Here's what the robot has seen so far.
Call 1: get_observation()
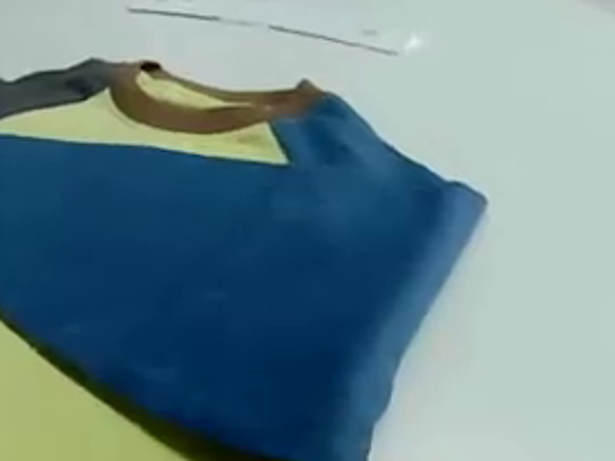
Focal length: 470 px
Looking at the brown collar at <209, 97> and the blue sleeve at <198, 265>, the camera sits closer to the blue sleeve.
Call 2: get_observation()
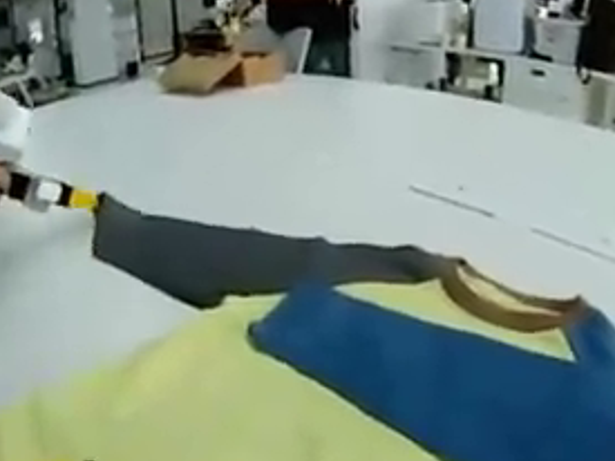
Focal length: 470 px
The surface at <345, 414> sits 26.8 cm from the camera.
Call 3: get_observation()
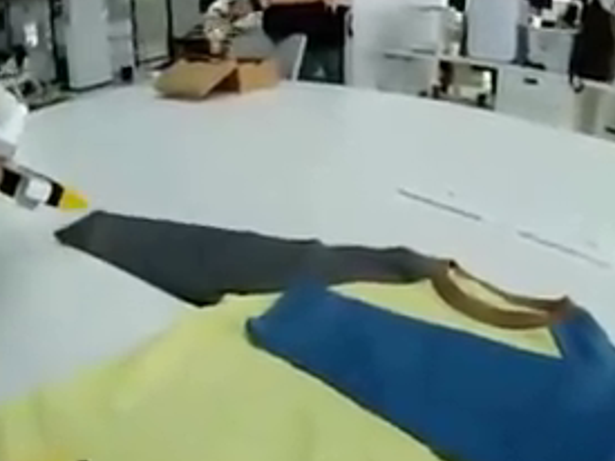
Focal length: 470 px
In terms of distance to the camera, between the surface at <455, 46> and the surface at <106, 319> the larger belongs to the surface at <455, 46>.
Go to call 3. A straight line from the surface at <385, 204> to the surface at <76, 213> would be 41.6 cm long.
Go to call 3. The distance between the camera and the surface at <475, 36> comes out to 230.9 cm.
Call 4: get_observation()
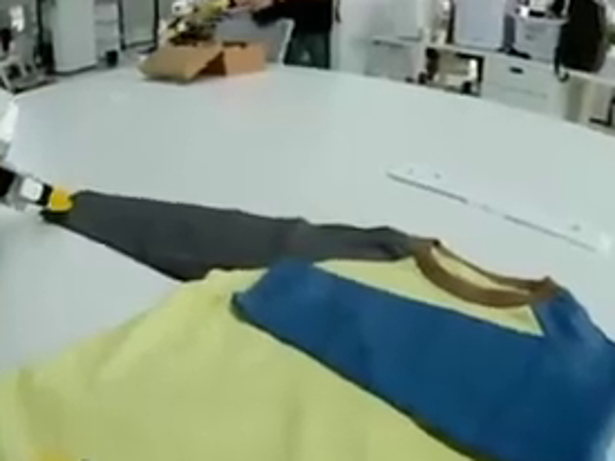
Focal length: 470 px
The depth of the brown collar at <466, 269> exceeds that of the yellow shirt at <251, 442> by 15.8 cm.
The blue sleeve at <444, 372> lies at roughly 28.8 cm from the camera.
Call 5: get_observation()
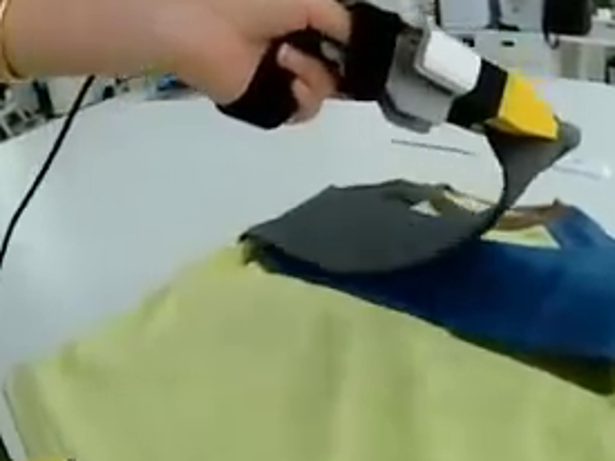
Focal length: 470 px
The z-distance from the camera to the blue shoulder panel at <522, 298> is 28.1 cm.
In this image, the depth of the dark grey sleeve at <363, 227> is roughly 40.3 cm.
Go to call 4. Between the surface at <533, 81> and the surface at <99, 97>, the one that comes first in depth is the surface at <99, 97>.
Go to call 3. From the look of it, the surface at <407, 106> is 109.7 cm from the camera.
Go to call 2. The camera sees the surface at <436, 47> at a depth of 252.5 cm.
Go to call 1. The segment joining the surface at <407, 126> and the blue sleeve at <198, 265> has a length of 15.9 cm.
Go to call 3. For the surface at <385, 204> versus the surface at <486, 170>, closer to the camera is the surface at <385, 204>.
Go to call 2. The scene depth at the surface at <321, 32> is 160.6 cm.
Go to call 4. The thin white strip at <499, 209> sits 52.8 cm from the camera.
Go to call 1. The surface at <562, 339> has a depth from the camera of 14.7 cm.
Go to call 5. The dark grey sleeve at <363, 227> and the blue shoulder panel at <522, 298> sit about 15.8 cm from each other.
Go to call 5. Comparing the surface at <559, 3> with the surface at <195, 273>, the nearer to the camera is the surface at <195, 273>.
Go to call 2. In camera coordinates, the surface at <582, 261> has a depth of 41.8 cm.
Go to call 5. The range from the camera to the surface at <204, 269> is 38.2 cm.
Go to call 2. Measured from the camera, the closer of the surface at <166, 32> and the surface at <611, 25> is the surface at <611, 25>.
